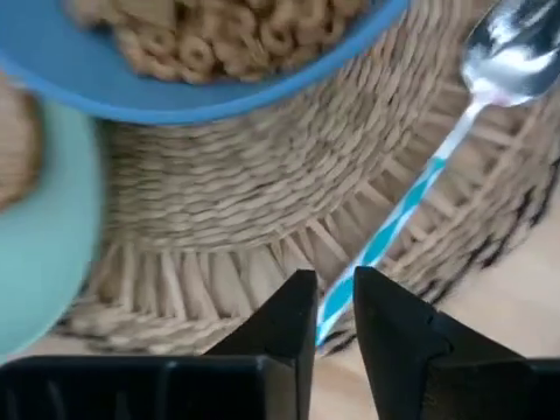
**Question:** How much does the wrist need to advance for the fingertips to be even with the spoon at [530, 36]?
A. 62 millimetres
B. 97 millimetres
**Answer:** A. 62 millimetres

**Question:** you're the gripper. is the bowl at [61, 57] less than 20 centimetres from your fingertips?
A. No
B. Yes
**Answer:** B. Yes

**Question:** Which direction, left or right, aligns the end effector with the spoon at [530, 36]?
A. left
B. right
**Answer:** B. right

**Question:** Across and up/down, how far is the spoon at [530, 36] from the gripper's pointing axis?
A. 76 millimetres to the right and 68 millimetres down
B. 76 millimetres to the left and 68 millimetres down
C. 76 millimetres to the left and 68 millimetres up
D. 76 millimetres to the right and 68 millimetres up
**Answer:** D. 76 millimetres to the right and 68 millimetres up

